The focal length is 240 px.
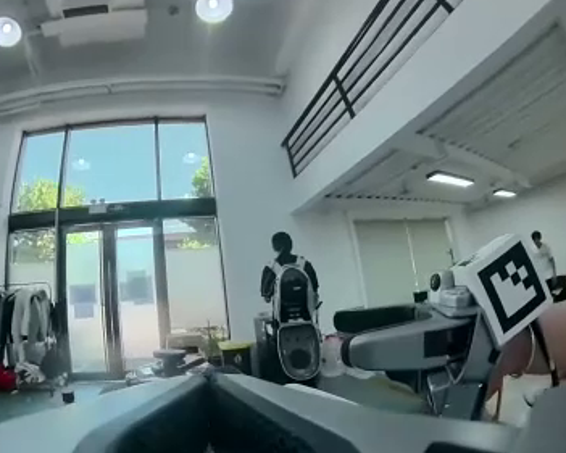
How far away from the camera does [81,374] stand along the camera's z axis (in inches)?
98.92

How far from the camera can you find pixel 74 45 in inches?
119.04

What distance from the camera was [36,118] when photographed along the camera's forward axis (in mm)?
3025

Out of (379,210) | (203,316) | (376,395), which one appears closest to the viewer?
(376,395)

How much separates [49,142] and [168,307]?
13.576 ft

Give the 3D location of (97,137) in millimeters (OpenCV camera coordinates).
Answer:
(-3488, -1906, 3798)

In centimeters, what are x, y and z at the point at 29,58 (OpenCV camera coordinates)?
(-414.3, -332.6, 245.2)

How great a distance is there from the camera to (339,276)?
15.548ft

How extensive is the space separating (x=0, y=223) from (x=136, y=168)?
2.687m

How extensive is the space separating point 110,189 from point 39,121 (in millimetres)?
2215

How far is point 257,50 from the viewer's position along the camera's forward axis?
4.547m

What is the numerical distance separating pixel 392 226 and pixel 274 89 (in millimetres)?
3995

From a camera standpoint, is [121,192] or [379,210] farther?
[379,210]

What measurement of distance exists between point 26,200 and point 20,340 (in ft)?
8.653

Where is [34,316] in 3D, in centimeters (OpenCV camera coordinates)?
(-331.5, 118.9, 204.5)

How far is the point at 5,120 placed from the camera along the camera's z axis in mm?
2720

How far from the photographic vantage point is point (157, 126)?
14.316ft

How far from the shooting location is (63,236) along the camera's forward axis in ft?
9.875

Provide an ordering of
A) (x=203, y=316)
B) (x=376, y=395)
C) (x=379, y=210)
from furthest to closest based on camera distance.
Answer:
(x=379, y=210) → (x=203, y=316) → (x=376, y=395)

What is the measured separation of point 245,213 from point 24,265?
4.064 metres

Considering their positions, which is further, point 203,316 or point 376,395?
point 203,316

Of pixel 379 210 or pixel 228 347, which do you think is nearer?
pixel 228 347

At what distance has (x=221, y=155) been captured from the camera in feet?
14.603
